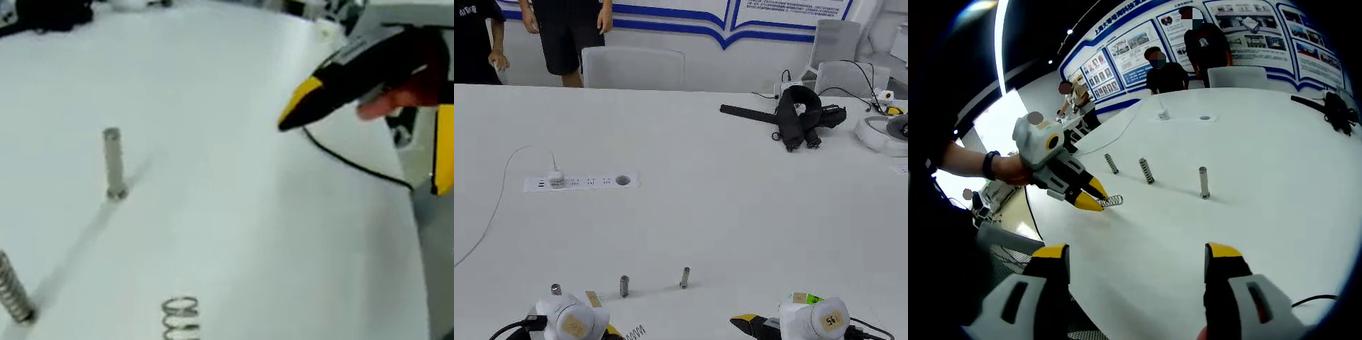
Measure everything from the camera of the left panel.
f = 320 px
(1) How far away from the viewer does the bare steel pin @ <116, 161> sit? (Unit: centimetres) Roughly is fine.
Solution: 22 cm
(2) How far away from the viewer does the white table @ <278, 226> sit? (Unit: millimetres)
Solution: 243 mm
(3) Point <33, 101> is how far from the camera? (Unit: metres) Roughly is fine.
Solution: 0.36 m
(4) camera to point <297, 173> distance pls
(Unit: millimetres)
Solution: 307 mm
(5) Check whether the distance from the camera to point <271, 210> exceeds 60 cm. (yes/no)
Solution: No
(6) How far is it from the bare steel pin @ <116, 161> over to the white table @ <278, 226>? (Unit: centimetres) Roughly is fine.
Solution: 13 cm
